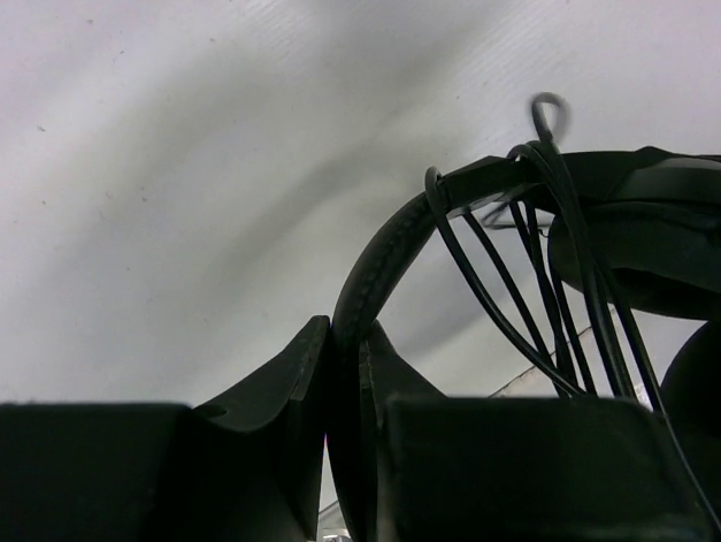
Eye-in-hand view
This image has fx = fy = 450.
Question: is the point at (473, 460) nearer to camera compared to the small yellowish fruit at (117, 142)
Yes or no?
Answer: not found

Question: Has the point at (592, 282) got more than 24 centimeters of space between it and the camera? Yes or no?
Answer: no

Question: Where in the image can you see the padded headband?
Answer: (388, 243)

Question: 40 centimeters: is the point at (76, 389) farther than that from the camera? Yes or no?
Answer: no

